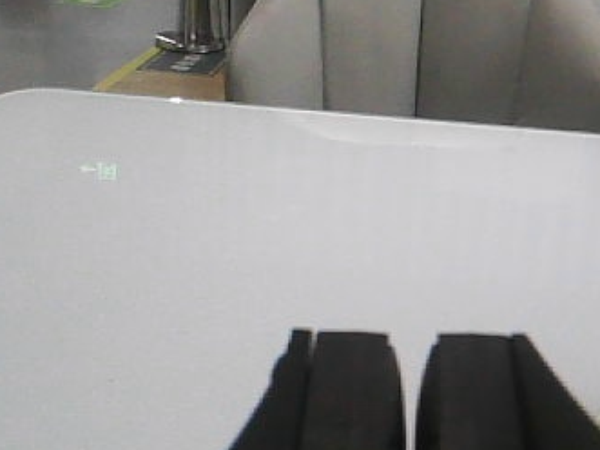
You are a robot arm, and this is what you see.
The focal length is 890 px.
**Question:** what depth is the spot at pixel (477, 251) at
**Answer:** I'd estimate 60.5cm.

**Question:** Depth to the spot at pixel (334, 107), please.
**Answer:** Maybe 112.1cm.

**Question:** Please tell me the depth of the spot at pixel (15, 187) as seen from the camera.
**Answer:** Somewhere near 68.3cm.

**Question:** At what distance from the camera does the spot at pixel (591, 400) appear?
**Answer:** Roughly 44.6cm.

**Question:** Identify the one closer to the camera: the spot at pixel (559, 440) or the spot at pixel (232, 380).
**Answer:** The spot at pixel (559, 440) is nearer the lens.

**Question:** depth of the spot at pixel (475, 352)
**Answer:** Around 10.3cm.

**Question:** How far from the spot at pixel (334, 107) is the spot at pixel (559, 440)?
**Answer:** approx 105.1cm

